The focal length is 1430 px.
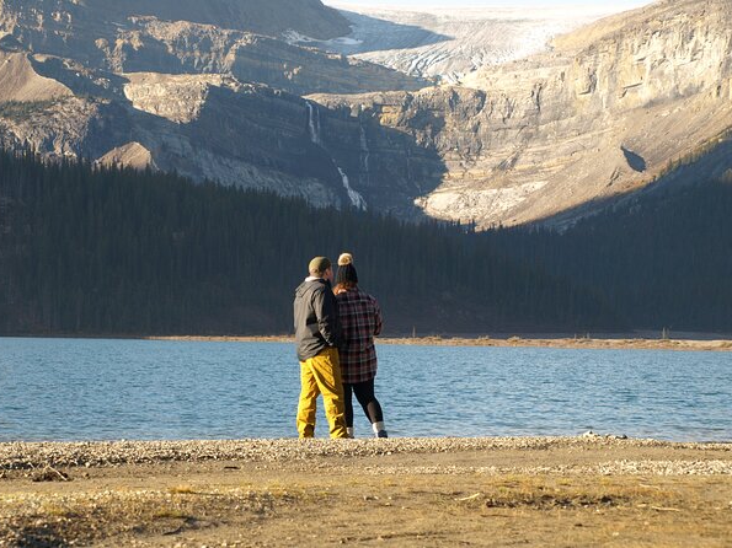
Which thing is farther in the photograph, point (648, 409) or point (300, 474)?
point (648, 409)

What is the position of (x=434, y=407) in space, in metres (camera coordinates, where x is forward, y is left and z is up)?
(63.18, -3.04, -5.90)

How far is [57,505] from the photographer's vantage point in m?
19.0

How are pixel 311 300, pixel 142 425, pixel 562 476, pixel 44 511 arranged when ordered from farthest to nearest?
pixel 142 425 → pixel 311 300 → pixel 562 476 → pixel 44 511

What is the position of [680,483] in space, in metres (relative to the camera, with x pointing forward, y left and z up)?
(24.80, -5.45, -3.63)

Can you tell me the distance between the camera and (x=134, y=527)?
18.2m

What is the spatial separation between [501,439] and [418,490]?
1432cm

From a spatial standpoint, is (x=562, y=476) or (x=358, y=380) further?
(x=358, y=380)

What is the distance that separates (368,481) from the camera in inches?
955

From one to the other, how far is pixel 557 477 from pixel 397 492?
459cm

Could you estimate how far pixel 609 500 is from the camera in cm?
2190

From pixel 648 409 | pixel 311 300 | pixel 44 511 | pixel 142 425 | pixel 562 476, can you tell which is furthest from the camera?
pixel 648 409

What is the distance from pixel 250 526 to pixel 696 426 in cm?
3855

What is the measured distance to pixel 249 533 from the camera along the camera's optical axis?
18.2 metres

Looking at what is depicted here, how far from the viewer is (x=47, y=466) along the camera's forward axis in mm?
26694

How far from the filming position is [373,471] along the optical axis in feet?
88.5

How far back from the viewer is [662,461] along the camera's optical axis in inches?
1217

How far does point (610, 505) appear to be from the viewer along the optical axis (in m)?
21.5

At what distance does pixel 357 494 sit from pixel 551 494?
3.06m

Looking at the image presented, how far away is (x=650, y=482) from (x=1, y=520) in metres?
12.0

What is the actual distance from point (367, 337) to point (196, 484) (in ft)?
32.3

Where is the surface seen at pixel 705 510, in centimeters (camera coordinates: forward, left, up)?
(2122, -503, -351)
